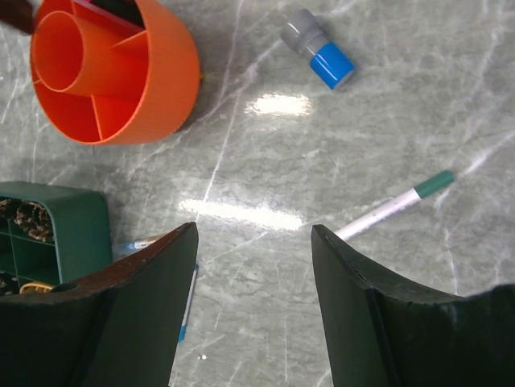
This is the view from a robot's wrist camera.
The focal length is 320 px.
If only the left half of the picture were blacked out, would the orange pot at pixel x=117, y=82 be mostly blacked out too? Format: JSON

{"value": "yes"}

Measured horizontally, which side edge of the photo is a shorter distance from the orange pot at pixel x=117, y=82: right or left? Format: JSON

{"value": "left"}

